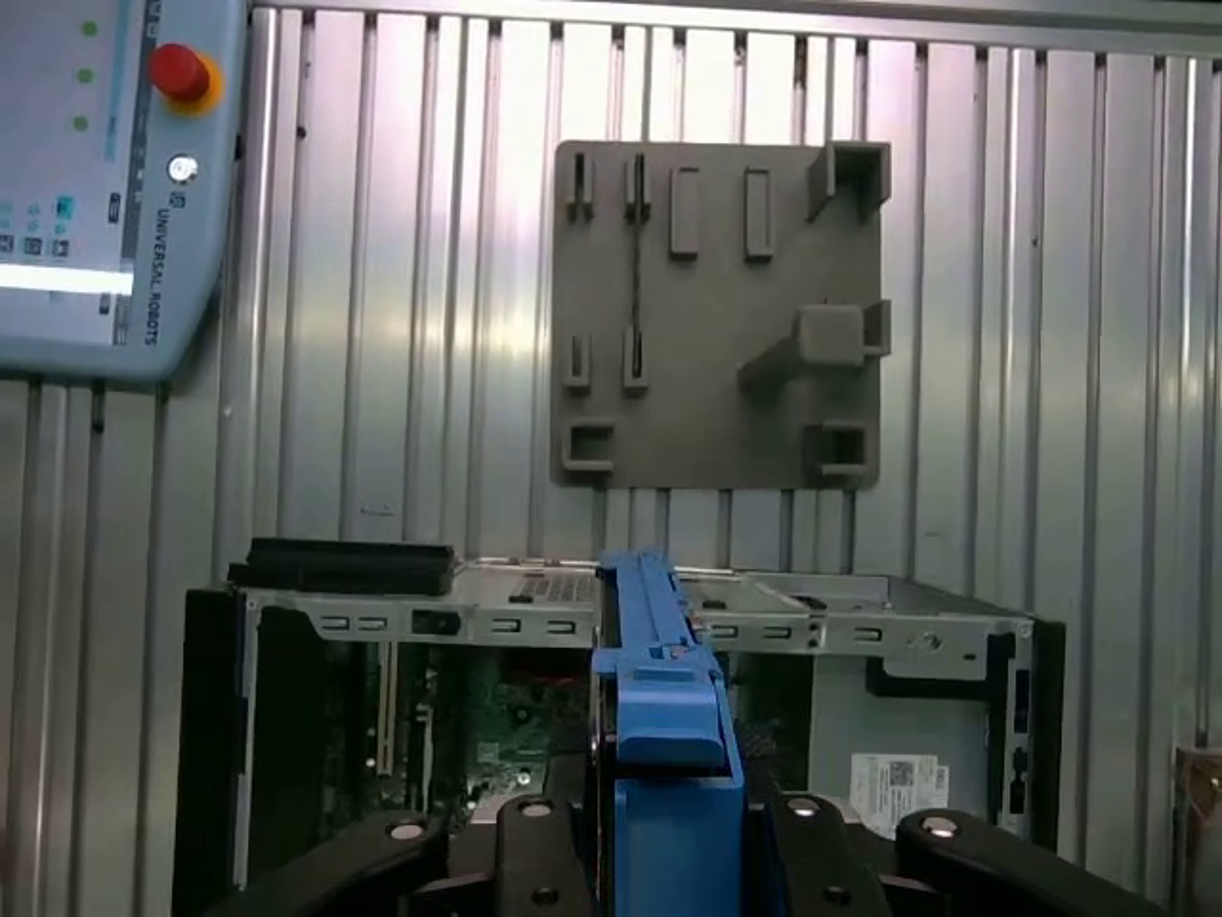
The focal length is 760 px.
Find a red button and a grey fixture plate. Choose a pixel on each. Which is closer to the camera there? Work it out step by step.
Red button: at (176, 67), depth ≈ 42.1 cm
Grey fixture plate: at (722, 316), depth ≈ 47.7 cm
Compare the depths: 42.1 < 47.7
Closer to the camera: red button
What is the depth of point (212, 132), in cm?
44.0
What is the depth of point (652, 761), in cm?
12.6
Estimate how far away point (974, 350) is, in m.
0.492
